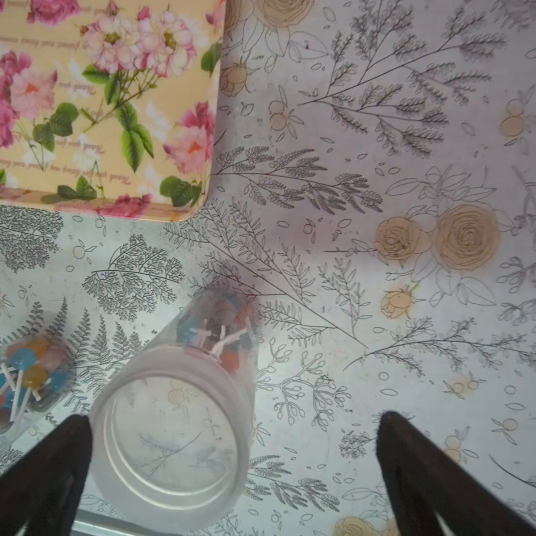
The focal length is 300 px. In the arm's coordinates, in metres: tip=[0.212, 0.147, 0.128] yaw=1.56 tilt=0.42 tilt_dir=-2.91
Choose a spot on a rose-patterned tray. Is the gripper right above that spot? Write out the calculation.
Rose-patterned tray: pixel (17, 92)
Spot straight below the gripper: (238, 412)
Gap right in the picture ≈ -0.165 m
Gap up in the picture ≈ 0.153 m
Picture right, in the arm's axes = (cos(yaw), sin(yaw)) = (cos(1.56), sin(1.56)) = (0.011, 1.000)
Picture up, in the arm's axes = (-sin(yaw), cos(yaw)) = (-1.000, 0.011)
Move = gap right × picture right + gap up × picture up = -0.165 × (0.011, 1.000) + 0.153 × (-1.000, 0.011) = (-0.155, -0.163) m
Target = tip + move = (0.212, 0.147) + (-0.155, -0.163) = (0.057, -0.016) m
Length of the move = √((-0.155)² + (-0.163)²) = 0.225 m
Lined up (within 0.02 m)? 0.225 ≥ 0.02, so no
